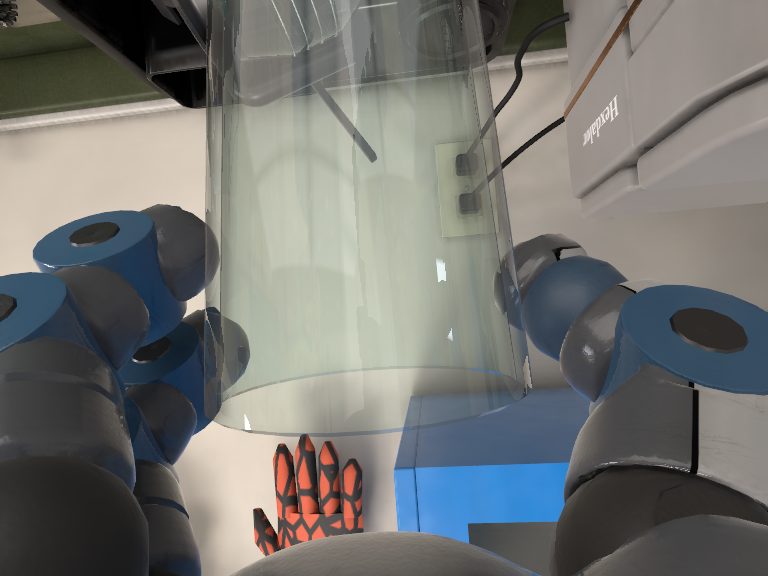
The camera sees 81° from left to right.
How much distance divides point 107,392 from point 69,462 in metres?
0.015

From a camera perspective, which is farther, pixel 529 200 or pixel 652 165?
pixel 529 200

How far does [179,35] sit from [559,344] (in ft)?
1.709

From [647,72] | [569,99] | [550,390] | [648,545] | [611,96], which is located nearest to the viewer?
[648,545]

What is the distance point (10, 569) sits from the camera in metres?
0.039

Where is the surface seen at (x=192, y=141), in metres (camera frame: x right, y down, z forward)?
(-0.260, -0.199, 0.614)

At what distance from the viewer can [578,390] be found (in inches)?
3.58

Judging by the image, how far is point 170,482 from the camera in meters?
0.085

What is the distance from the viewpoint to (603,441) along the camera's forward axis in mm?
64

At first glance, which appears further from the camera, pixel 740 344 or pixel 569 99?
pixel 569 99

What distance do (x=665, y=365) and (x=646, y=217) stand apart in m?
0.562

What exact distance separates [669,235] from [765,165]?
1.217ft

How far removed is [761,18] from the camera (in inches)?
6.10

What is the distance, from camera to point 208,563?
59.7 cm

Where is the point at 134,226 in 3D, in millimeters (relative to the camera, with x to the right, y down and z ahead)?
(-49, -12, 89)

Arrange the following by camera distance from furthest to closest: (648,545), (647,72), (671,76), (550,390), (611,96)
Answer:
(550,390) → (611,96) → (647,72) → (671,76) → (648,545)

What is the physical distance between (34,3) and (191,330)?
0.642 meters

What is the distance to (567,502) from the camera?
6.4 centimetres

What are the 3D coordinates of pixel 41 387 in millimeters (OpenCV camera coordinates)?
(-42, 12, 56)

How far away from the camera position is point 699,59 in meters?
0.177

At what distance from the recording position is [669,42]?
19.5cm

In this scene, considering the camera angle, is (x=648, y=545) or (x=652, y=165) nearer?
(x=648, y=545)

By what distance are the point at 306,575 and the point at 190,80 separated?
2.064ft
